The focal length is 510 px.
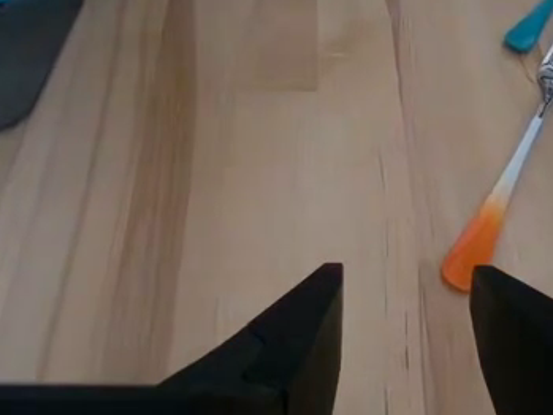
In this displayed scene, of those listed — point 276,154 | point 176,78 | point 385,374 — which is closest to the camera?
point 385,374

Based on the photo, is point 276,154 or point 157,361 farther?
point 276,154

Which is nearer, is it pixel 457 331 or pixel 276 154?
pixel 457 331

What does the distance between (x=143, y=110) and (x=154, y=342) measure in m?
0.128

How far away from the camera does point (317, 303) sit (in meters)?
0.084

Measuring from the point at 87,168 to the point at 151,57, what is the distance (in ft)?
0.254

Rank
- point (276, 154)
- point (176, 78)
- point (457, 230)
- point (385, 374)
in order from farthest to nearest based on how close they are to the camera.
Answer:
point (176, 78)
point (276, 154)
point (457, 230)
point (385, 374)

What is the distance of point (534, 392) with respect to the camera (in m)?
0.071

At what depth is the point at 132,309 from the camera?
24.0cm

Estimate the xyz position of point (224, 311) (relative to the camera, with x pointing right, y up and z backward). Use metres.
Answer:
(-0.022, -0.046, -0.235)

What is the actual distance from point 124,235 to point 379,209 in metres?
0.122

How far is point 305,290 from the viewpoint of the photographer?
9.1 centimetres

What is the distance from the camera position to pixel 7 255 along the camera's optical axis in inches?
10.17

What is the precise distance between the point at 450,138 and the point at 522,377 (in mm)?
211

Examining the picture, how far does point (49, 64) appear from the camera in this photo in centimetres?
30.9

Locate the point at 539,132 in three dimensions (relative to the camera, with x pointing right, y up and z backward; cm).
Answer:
(14.6, 4.2, -26.6)

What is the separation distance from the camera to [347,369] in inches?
8.56

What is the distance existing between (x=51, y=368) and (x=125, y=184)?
9.0 centimetres

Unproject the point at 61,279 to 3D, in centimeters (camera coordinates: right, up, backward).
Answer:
(-9.5, -3.2, -25.0)

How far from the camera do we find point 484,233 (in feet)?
0.784

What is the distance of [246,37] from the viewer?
31.4cm

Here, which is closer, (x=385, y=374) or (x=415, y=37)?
(x=385, y=374)

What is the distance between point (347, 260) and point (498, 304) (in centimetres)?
15.8
